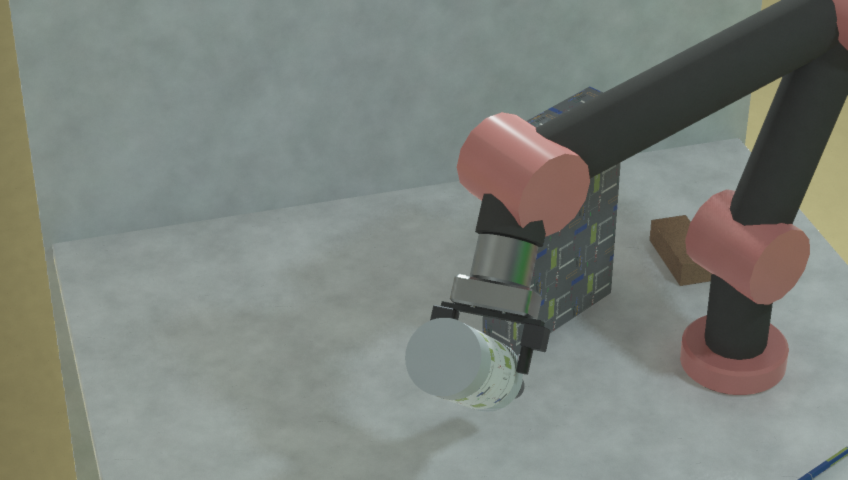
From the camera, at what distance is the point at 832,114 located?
6.449 feet

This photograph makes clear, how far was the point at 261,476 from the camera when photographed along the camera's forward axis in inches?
77.80

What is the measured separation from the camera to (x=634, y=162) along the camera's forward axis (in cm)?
253.1

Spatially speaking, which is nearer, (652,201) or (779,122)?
(779,122)

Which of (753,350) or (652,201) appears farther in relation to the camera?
(652,201)

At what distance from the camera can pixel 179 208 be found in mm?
2384

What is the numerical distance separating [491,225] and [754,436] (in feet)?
1.425

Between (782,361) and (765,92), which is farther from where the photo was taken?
(765,92)

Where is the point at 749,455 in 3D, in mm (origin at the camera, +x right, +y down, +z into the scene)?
(367, 243, 2007)

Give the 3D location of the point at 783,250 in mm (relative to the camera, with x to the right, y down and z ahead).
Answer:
(405, 12, 2003)

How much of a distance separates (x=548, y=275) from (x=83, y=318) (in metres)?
0.583

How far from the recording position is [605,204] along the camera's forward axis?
217.0cm

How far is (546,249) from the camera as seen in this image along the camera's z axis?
211.1cm

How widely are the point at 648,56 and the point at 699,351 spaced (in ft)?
1.726

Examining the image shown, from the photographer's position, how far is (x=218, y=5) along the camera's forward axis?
2.237 meters

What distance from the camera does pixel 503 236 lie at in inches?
72.45

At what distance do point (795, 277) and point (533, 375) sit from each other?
0.329m

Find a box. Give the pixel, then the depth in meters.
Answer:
(674,249), 2.289 meters
